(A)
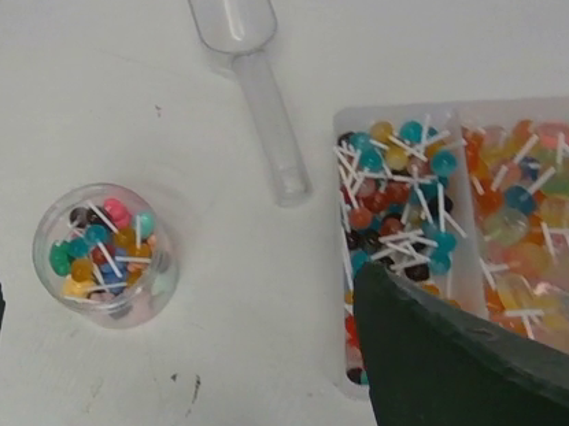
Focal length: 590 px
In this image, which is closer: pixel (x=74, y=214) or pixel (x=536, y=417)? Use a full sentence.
Pixel (x=74, y=214) and pixel (x=536, y=417) differ in depth, and the closer of them is pixel (x=536, y=417).
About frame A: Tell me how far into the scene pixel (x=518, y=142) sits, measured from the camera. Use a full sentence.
The distance from the camera to pixel (x=518, y=142) comes out to 386 millimetres.
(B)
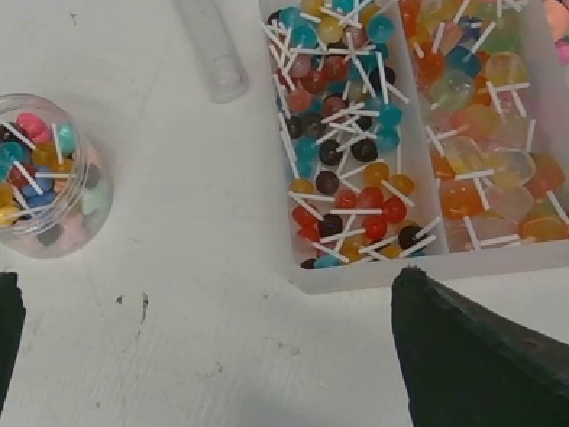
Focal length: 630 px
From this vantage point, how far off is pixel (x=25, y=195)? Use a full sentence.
Pixel (x=25, y=195) has a depth from the camera of 341 millimetres.
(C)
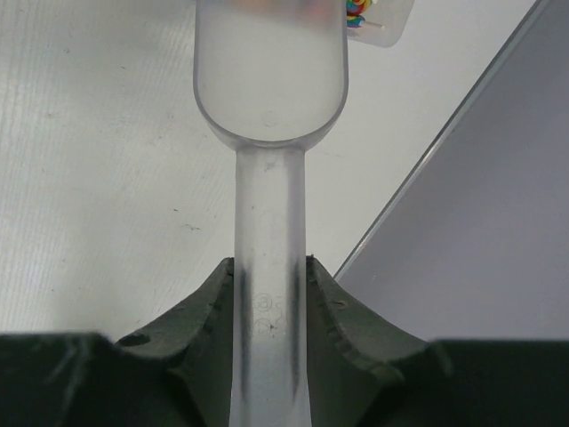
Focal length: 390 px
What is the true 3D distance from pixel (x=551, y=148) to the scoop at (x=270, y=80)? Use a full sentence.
The scoop at (x=270, y=80) lies at a distance from pixel (x=551, y=148) of about 356 millimetres.
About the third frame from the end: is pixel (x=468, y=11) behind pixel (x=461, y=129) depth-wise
Yes.
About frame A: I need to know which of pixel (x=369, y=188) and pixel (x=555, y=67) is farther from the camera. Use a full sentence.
Comparing pixel (x=555, y=67) and pixel (x=369, y=188), the more distant object is pixel (x=555, y=67).
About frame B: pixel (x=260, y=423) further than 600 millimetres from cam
No.
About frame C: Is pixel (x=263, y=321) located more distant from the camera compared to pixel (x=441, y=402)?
Yes.
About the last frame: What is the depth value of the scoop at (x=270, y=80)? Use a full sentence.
Along the camera's viewing axis, the scoop at (x=270, y=80) is 114 millimetres out.
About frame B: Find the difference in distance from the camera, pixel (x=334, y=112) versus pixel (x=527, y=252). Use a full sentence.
Behind pixel (x=527, y=252), at a greater camera distance, sits pixel (x=334, y=112), by 49 millimetres.
